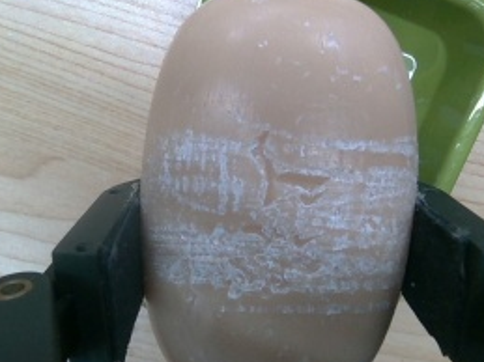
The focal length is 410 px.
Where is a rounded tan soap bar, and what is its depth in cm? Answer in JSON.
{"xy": [281, 163], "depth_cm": 7.1}
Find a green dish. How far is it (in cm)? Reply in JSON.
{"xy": [443, 15], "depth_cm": 12.2}
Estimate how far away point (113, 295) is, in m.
0.070
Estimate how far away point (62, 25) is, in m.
0.143
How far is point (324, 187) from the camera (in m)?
0.072
